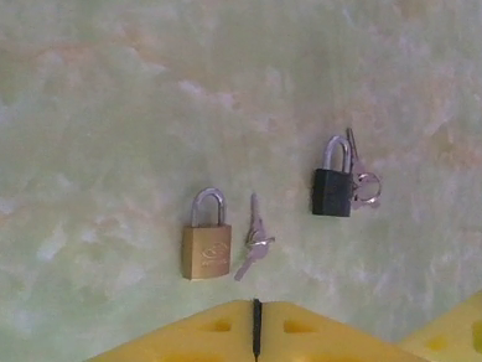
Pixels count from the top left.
> If I stand where the camera is, which way do I move my hand to go from the brass lock seen at (x=207, y=249) to the black lock seen at (x=330, y=194), right or left?
Right.
> Would the NumPy slice img[:, img.shape[1] // 2:] include the black lock seen at (x=330, y=194)?
Yes.
